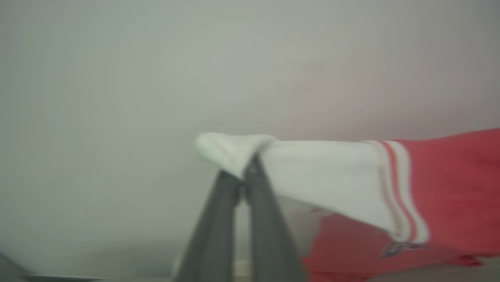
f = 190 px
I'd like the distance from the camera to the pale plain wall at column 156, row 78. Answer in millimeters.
approximately 253mm
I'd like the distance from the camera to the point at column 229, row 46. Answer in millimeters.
approximately 229mm
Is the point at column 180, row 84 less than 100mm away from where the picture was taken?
no
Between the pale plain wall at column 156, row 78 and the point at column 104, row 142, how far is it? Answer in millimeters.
approximately 150mm
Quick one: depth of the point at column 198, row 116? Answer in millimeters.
approximately 276mm
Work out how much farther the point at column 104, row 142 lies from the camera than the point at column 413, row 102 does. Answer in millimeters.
approximately 56mm
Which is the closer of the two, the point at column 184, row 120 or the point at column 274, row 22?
the point at column 274, row 22
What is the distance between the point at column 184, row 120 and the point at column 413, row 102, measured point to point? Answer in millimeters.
approximately 318mm
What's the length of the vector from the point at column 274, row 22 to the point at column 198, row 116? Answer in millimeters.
approximately 154mm
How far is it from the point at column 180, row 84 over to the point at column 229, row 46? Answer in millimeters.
approximately 83mm
